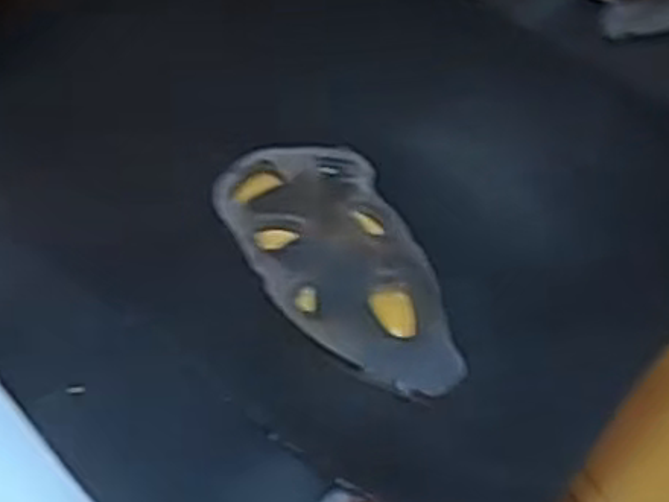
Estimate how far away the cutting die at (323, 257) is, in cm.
70.7
